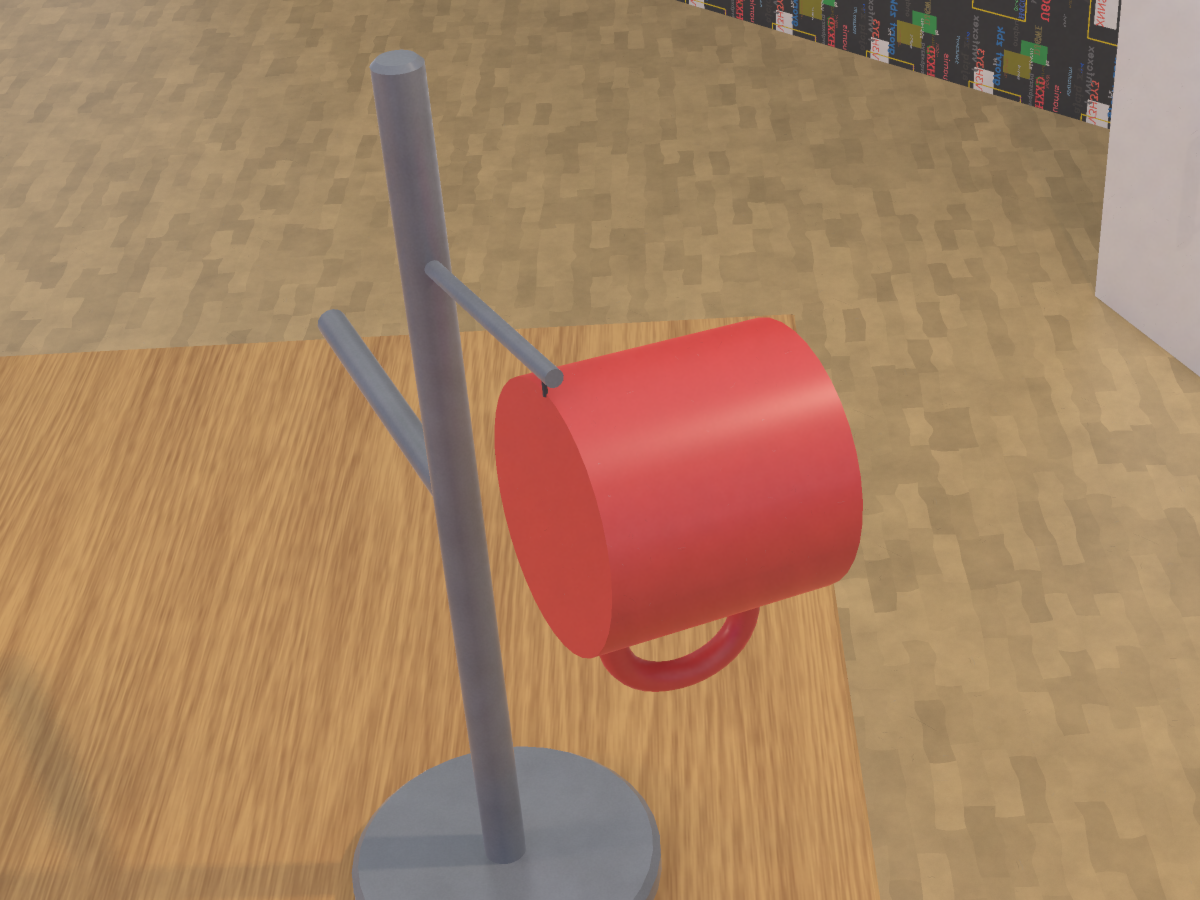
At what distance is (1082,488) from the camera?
7.216 feet

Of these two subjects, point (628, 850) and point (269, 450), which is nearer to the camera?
point (628, 850)

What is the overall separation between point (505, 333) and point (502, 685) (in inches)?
7.91

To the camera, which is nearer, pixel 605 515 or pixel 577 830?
pixel 605 515

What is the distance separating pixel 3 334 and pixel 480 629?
219.3 cm

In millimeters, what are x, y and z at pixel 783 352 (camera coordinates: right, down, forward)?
(54, -29, 547)

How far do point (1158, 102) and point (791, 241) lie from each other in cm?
62.5

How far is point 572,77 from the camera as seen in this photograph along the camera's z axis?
3344 mm

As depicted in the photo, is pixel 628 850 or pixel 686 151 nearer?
pixel 628 850

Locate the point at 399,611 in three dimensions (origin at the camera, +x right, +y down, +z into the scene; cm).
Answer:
(-9.8, 7.9, 90.7)

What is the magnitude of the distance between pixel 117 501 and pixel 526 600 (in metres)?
0.249

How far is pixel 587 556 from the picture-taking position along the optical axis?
0.528 m

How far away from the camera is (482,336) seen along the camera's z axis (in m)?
1.124

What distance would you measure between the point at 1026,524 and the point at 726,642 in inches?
63.38

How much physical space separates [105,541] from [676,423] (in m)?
0.533

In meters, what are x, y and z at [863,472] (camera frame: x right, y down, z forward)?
(0.321, 0.027, 2.258)

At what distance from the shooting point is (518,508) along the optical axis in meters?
0.576

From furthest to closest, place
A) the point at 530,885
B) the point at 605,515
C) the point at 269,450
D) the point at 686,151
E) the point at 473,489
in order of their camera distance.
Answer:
the point at 686,151 → the point at 269,450 → the point at 530,885 → the point at 473,489 → the point at 605,515

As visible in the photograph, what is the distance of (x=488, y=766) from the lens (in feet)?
2.346

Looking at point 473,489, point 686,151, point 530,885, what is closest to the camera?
point 473,489

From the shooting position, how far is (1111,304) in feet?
8.304

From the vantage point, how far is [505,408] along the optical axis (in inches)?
22.21

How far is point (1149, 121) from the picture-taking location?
233.9 cm
